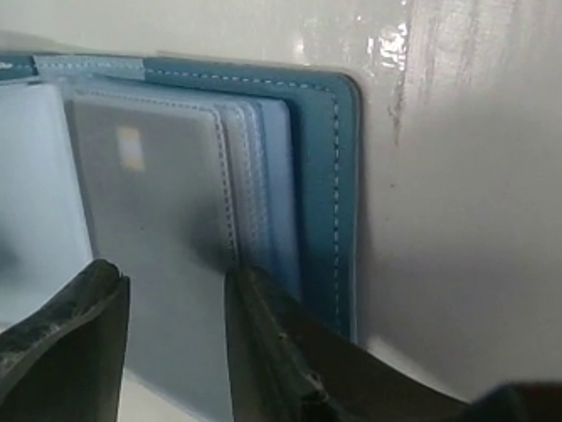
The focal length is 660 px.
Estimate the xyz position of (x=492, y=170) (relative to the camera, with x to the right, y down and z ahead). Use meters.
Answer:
(0.036, -0.007, 0.118)

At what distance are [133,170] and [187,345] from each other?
5.0 cm

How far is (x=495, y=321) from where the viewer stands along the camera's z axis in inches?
5.11

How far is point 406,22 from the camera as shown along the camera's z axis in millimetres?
117

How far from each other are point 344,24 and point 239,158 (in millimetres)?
34

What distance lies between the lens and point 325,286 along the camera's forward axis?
0.146 m

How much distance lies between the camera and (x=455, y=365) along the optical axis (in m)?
0.140

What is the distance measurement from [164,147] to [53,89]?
47 millimetres

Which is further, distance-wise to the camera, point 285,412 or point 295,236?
point 295,236

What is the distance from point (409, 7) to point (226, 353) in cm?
9.5

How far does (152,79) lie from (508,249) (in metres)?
0.089

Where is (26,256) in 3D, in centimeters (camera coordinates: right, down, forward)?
(-8.4, 1.5, 20.9)

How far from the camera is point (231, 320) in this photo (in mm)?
137

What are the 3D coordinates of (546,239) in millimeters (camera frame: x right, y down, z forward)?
(44, 5, 118)

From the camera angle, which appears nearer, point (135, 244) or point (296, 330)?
point (296, 330)

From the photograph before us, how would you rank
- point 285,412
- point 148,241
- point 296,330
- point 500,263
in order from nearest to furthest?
point 285,412 < point 296,330 < point 500,263 < point 148,241

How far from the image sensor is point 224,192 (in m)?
0.144

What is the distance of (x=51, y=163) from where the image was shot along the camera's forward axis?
187 mm

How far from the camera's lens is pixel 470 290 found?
130 millimetres

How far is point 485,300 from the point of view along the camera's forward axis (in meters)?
0.129

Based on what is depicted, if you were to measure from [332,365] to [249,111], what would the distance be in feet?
0.205

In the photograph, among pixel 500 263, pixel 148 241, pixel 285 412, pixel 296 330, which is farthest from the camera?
pixel 148 241
